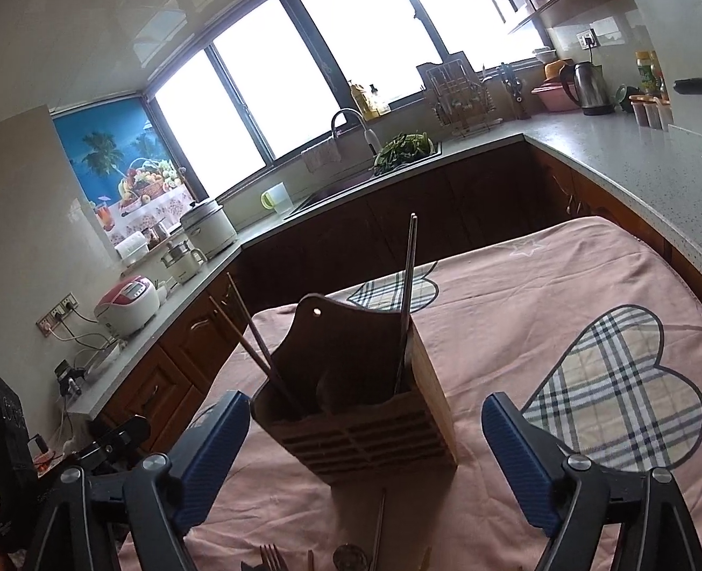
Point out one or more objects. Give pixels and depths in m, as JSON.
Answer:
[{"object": "pink rice cooker", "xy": [127, 304], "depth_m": 1.160}]

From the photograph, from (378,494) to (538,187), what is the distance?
50.19 inches

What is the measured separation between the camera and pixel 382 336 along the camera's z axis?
27.6cm

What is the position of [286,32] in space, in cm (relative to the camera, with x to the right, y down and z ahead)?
(-43.1, -165.4, 167.0)

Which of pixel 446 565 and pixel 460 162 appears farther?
pixel 460 162

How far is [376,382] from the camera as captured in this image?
0.908ft

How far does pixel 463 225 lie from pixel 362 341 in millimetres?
1192

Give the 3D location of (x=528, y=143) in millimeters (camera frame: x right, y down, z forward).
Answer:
(662, -547, 1042)

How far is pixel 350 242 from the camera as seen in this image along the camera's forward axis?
4.961ft

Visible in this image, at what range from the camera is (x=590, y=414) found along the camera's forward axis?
22.9cm

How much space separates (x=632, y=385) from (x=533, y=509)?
10.67 inches

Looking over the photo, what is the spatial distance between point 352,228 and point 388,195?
226 mm

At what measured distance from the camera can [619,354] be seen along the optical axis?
0.253m

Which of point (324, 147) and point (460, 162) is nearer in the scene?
point (460, 162)

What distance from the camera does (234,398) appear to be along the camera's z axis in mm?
104

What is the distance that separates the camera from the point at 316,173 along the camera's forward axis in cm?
193.4

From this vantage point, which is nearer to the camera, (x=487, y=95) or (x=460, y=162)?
(x=460, y=162)

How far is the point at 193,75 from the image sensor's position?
191.2 centimetres
